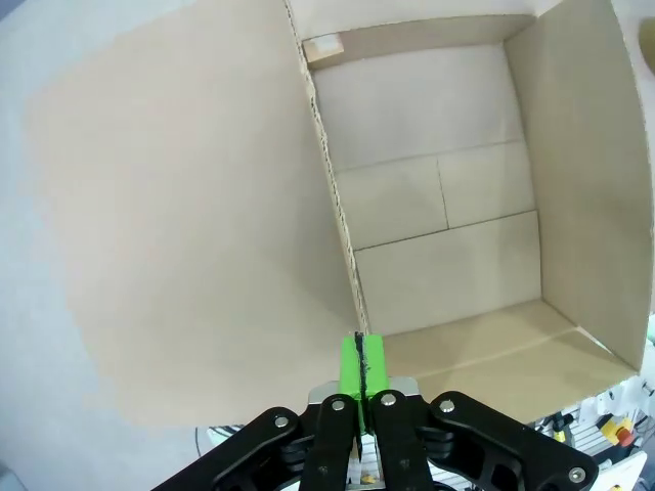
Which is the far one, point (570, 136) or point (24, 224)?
Point (24, 224)
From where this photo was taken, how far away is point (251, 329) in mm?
Approximately 485 mm
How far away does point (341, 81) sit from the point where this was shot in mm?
Approximately 407 mm
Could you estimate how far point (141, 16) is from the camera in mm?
Approximately 390 mm
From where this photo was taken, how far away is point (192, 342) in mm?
Approximately 494 mm
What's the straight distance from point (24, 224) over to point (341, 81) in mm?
Approximately 543 mm
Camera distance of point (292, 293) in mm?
Approximately 470 mm
